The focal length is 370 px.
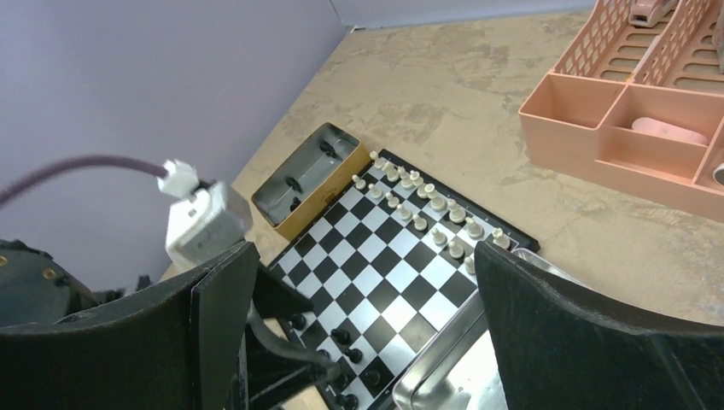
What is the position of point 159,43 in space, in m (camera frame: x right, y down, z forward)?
(-0.368, -0.295, 0.644)

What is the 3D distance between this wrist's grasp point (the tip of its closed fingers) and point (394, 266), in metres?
0.311

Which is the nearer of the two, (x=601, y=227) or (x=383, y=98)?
(x=601, y=227)

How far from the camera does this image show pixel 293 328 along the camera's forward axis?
1.543 feet

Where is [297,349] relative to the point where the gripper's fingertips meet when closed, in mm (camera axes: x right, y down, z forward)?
(-51, 86, 122)

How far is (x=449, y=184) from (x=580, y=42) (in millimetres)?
225

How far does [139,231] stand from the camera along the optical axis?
69.4 centimetres

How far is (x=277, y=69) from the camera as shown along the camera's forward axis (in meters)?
0.826

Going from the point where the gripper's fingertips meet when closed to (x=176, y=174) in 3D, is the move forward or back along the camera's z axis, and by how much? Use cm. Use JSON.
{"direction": "forward", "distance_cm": 7.7}

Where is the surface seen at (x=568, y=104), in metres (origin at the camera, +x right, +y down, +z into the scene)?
(0.229, -0.122, 0.423)

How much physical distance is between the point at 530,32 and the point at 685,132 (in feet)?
1.087

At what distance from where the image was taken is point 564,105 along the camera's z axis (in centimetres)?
42.7

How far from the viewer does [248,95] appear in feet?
2.588

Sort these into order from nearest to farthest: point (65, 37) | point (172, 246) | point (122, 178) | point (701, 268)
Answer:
point (172, 246)
point (701, 268)
point (65, 37)
point (122, 178)

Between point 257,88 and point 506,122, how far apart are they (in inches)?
21.12

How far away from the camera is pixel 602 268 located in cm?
36.1

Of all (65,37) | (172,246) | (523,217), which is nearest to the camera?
(172,246)

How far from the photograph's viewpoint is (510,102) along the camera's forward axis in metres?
0.532

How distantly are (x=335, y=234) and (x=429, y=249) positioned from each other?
0.147m

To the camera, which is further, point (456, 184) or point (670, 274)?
point (456, 184)

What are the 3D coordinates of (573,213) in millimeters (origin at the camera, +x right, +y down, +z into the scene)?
(224, 2, 404)

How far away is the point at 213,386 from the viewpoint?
10.8 centimetres

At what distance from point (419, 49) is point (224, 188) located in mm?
595

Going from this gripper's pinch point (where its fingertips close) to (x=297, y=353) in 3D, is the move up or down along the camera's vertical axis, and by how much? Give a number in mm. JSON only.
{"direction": "down", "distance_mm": 88}

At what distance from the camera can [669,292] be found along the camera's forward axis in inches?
12.83

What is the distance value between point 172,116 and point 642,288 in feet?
2.469

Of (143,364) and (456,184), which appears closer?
(143,364)
